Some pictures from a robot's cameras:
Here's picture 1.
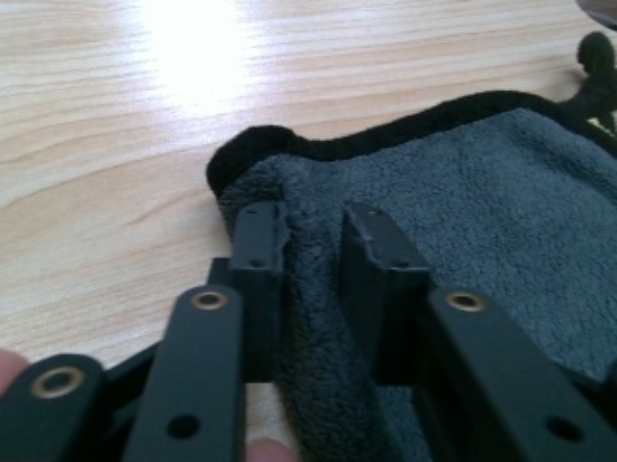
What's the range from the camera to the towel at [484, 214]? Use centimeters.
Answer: 11.9
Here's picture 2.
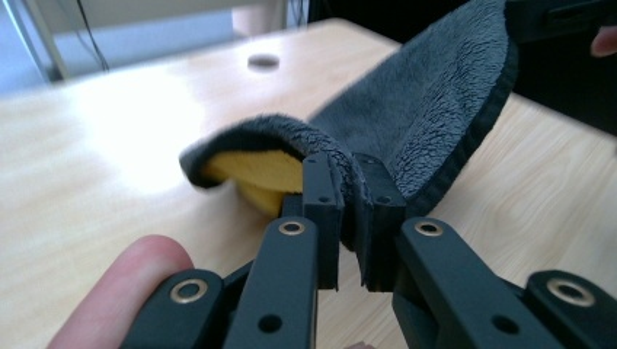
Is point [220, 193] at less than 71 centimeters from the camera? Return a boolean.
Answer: true
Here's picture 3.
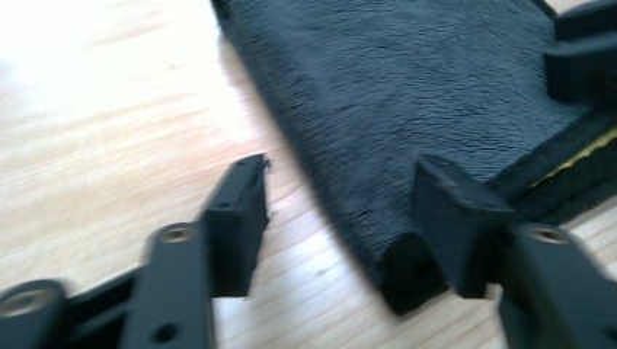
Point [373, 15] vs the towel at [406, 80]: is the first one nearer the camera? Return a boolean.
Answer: false
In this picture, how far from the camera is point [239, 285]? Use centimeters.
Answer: 7.5
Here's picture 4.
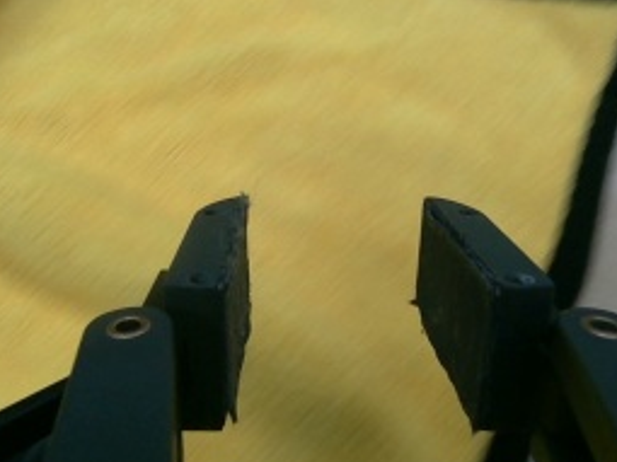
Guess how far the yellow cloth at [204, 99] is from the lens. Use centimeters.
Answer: 20.1
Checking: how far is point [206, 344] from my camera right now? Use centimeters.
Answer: 7.5
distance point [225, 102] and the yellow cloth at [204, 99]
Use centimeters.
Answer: 0.9
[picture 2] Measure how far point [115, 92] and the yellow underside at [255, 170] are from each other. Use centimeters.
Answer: 30.9
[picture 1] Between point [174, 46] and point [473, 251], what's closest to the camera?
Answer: point [473, 251]
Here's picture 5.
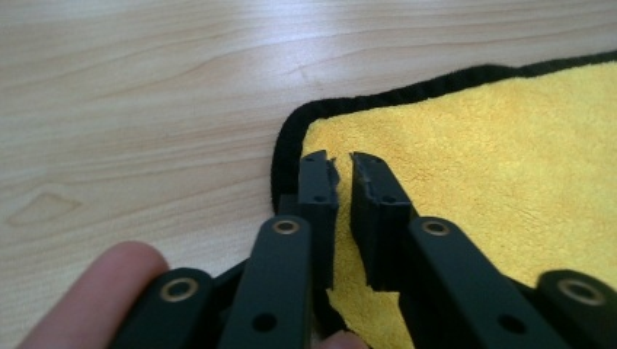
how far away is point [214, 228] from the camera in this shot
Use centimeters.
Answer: 10.9
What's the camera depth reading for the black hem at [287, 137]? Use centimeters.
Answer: 12.0
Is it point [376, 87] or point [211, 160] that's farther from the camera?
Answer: point [376, 87]
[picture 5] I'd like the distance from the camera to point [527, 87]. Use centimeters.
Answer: 15.3
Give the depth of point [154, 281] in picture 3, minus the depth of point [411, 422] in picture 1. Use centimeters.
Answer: -3.0
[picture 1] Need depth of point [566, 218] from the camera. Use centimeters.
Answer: 12.1
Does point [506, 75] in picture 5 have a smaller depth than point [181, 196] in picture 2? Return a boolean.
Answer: true
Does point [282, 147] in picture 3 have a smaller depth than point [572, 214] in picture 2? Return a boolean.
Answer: true
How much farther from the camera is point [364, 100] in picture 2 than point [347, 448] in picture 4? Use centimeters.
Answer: 6.7
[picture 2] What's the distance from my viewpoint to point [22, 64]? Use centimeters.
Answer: 165.3
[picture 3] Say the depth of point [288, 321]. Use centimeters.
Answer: 10.0
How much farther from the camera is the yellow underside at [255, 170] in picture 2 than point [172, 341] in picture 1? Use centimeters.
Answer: 14.3
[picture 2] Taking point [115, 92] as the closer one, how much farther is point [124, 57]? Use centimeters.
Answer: 127.8
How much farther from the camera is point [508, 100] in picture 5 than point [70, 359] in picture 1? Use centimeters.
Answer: 8.9
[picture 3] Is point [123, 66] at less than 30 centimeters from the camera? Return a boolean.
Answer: true
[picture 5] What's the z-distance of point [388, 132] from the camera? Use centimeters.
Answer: 12.4
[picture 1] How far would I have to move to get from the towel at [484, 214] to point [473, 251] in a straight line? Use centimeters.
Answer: 1.4
